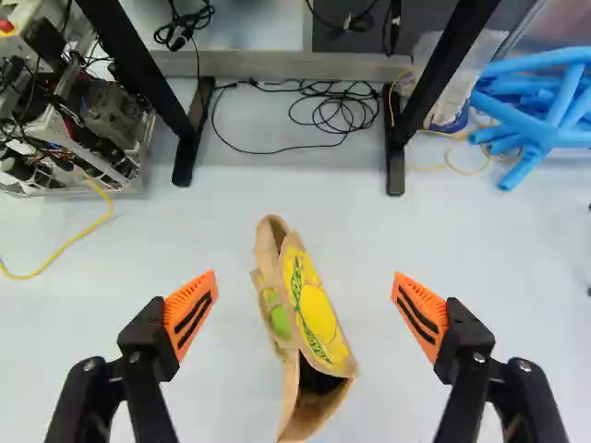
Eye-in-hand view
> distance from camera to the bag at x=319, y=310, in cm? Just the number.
65.7
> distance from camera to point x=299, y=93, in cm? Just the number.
108.1
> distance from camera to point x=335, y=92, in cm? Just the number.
108.1
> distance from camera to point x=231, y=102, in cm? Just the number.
106.3
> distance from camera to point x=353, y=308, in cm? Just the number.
77.8
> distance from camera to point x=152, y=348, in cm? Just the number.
10.9
